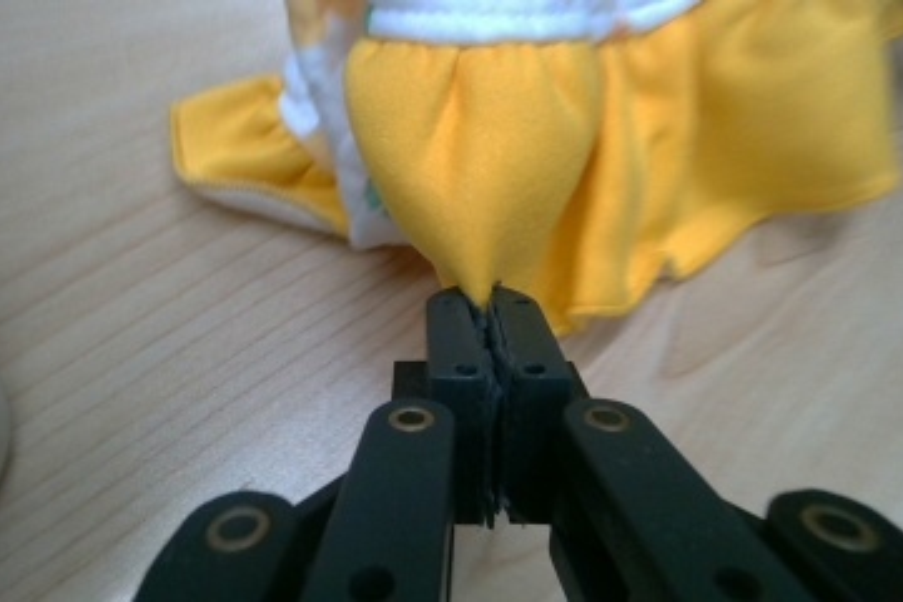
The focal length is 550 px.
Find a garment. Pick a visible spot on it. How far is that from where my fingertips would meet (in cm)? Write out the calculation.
Where the fingertips would meet: at (468, 337), depth ~ 11.4 cm
Garment: at (563, 139), depth ~ 10.2 cm
Forward = object depth - fingertip depth = 10.2 - 11.4 = -1.2 cm
Right of the fingertips ~ 1.7 cm
Down from the fingertips ~ -3.8 cm
Straight-line distance = sqrt(forward**2 + right**2 + down**2) = sqrt((-1.2)**2 + 1.7**2 + (-3.8)**2) = 4.3 cm
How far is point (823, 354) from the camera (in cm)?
16.0
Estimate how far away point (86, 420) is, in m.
0.128
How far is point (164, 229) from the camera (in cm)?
15.3
